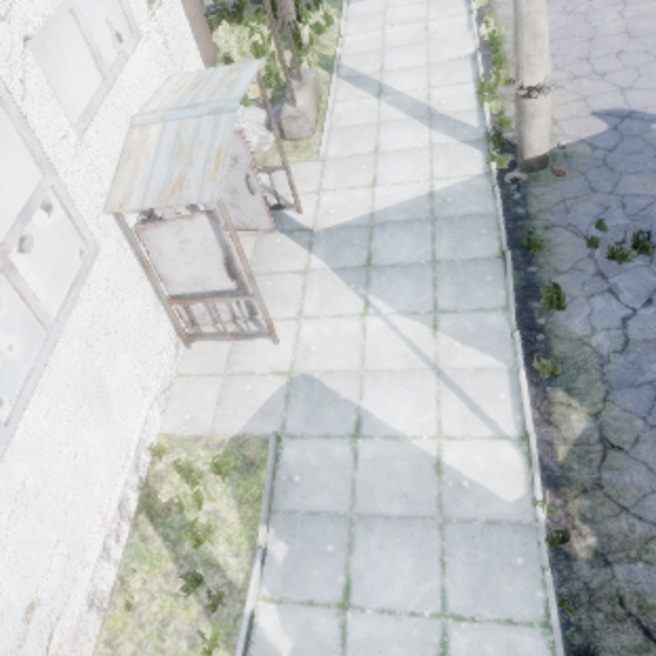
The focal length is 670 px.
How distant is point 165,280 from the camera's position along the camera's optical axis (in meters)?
9.74

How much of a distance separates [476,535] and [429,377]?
210cm

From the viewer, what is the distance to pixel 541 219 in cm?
1072

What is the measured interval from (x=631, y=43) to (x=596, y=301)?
6.73 metres

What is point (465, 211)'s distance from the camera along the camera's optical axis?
11.2 m

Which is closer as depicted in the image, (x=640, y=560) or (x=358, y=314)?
(x=640, y=560)

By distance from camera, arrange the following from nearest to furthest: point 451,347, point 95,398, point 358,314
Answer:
1. point 95,398
2. point 451,347
3. point 358,314

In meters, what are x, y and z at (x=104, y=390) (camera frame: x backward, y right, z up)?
(-8.13, -2.76, -0.73)

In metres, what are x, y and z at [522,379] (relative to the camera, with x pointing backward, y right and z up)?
(-8.87, 2.34, -0.56)

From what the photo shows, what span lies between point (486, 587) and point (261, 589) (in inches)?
94.3

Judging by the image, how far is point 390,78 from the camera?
1422cm

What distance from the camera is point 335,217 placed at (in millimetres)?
11698

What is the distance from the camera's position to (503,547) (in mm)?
7832

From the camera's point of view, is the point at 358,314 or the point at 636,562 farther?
the point at 358,314

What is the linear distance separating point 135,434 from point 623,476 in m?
5.76

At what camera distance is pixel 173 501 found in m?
8.85

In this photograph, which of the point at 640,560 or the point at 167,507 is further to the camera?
the point at 167,507

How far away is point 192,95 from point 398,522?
6.17 meters

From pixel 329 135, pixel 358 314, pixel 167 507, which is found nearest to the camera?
pixel 167 507

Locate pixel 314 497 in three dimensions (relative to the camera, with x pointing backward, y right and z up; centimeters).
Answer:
(-856, -22, -198)

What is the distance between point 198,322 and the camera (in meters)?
10.5

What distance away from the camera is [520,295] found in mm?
9883

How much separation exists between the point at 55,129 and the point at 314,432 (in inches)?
197
